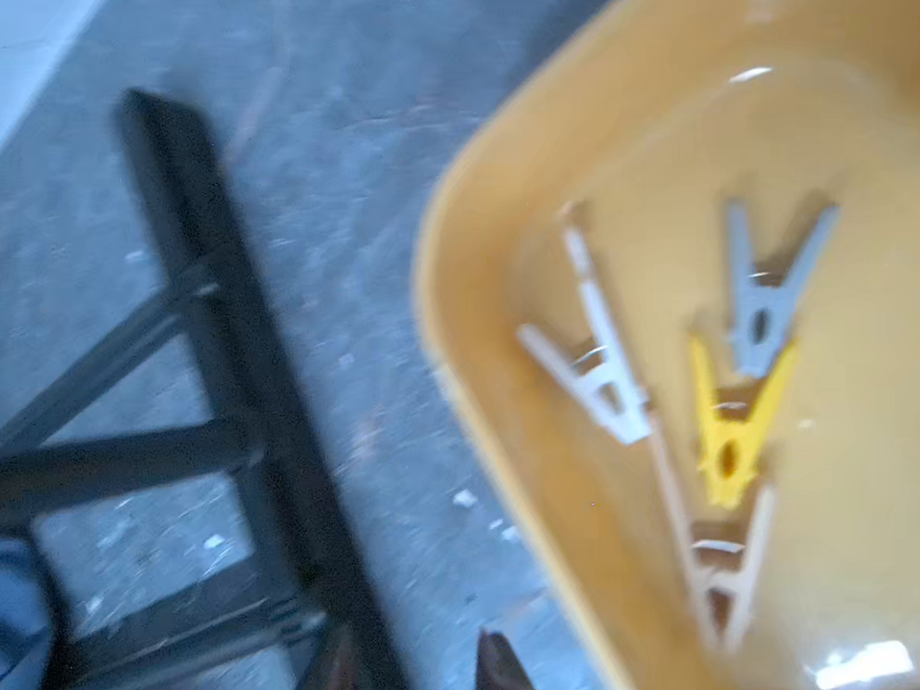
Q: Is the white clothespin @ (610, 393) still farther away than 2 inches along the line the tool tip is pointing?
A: Yes
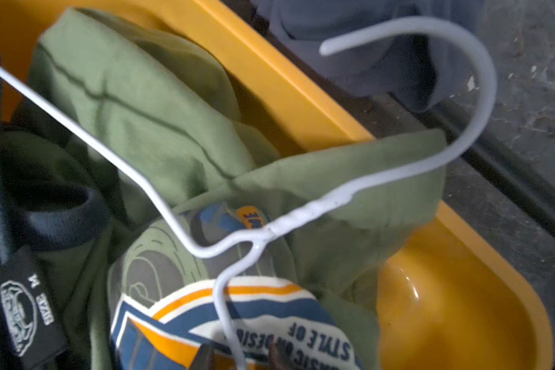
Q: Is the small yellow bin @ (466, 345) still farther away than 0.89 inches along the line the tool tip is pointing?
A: Yes
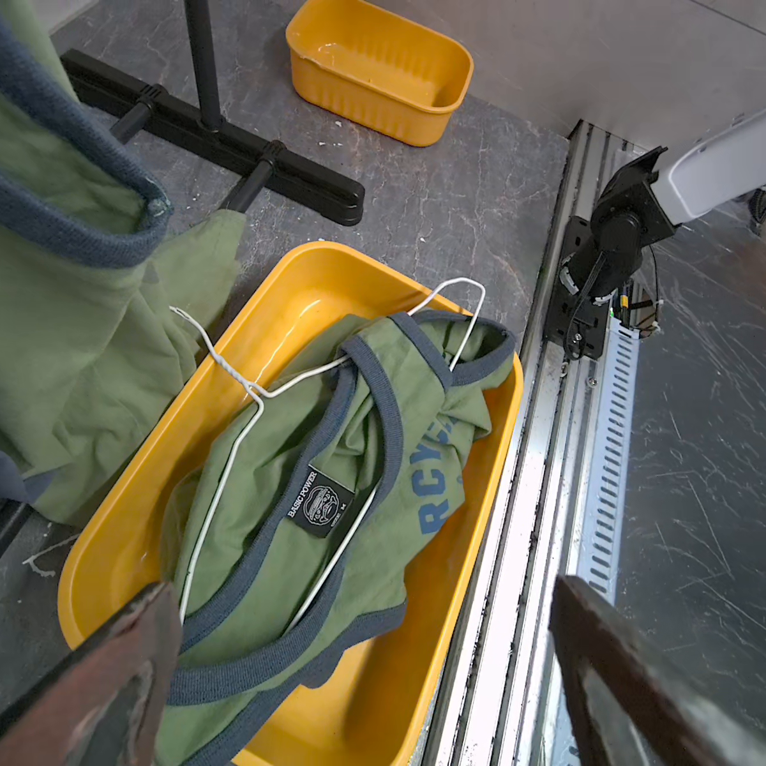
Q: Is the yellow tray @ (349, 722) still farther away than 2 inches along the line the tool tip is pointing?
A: Yes
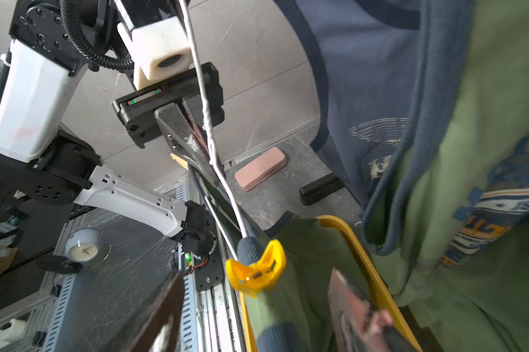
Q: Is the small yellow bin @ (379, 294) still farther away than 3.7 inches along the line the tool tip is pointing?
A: Yes
